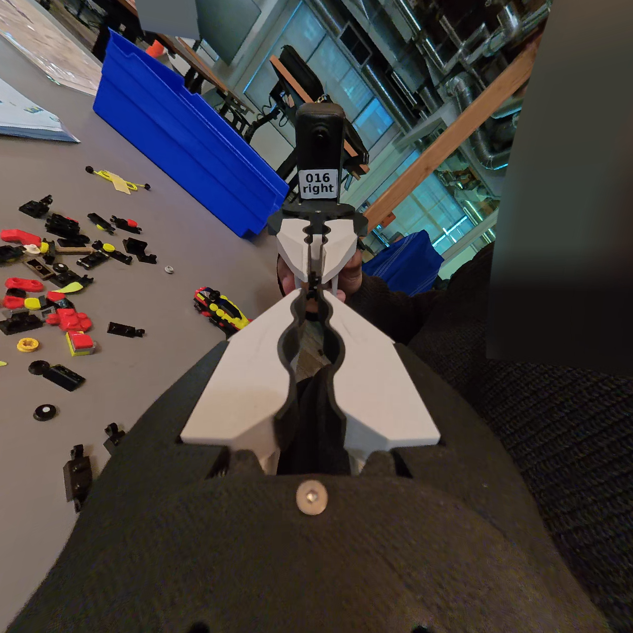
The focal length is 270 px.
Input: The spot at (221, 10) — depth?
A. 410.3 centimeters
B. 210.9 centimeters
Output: A
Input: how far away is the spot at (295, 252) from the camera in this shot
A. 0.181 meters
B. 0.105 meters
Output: A
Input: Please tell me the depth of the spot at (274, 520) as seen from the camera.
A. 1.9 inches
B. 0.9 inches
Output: A
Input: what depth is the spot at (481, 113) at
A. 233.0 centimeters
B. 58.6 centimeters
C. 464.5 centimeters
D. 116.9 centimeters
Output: A
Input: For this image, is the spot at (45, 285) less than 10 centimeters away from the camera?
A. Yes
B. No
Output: B
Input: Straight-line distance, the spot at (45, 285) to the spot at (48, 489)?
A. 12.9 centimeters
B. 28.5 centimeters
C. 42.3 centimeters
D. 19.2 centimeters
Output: A
